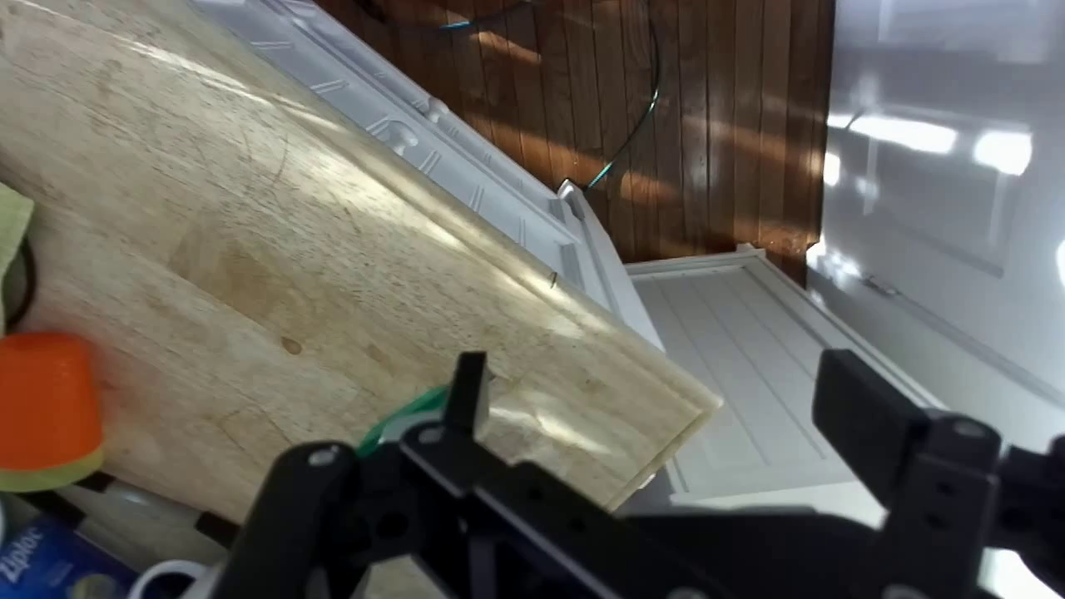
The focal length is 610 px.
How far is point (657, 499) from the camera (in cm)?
69.7
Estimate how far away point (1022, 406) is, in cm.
82.6
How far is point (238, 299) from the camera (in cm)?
47.5
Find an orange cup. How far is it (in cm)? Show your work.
Location: (46, 403)
Opposite edges: (52, 332), (52, 489)
Apparent size = 489 - 332 = 157 px
Actual size: about 11.6 cm
Depth = focal length * actual size / apparent size = 610 * 11.6 / 157 = 45.1 cm
